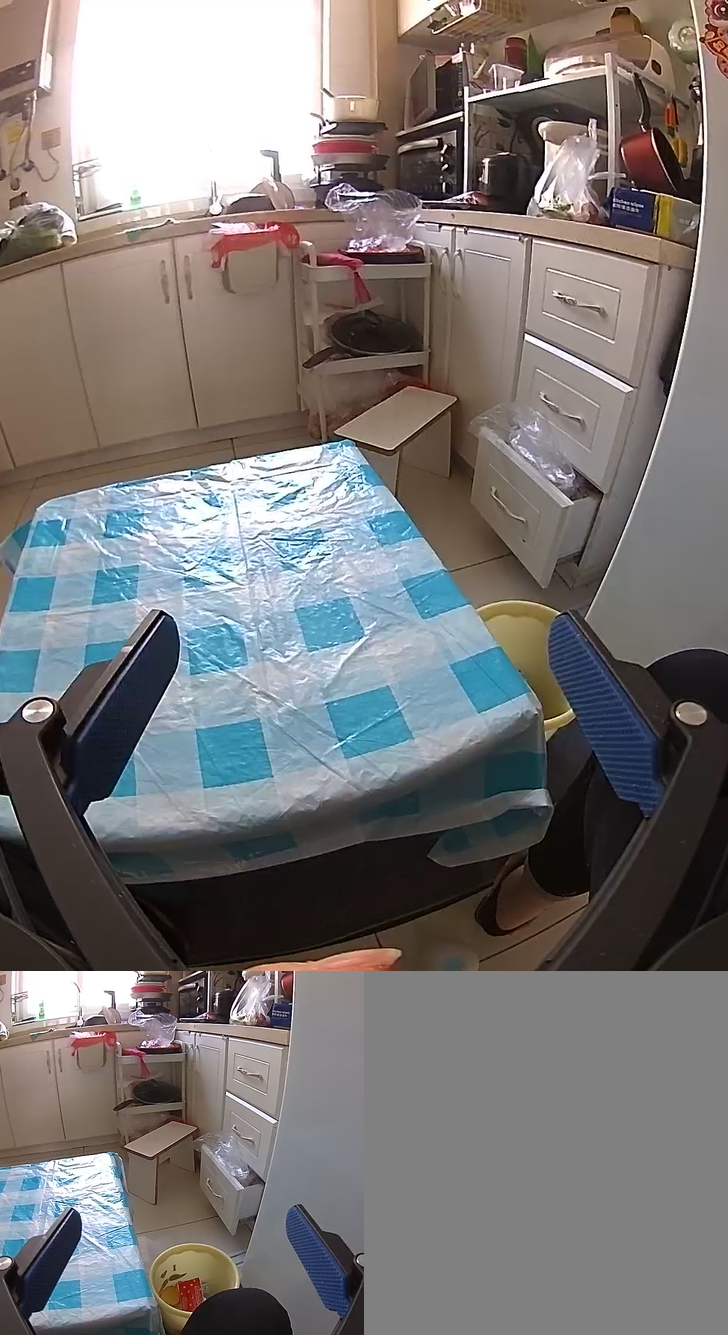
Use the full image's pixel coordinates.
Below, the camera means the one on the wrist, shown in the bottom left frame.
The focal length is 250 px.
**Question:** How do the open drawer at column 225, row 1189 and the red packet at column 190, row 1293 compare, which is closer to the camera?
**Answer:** the red packet

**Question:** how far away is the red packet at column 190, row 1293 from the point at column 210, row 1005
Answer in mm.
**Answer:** around 1419mm

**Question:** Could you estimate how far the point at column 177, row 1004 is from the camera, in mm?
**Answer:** around 1735mm

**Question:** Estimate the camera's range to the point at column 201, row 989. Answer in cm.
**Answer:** around 131.2cm

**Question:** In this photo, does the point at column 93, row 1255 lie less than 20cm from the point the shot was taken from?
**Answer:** no

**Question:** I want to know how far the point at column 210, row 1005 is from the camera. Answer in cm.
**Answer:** around 128.4cm

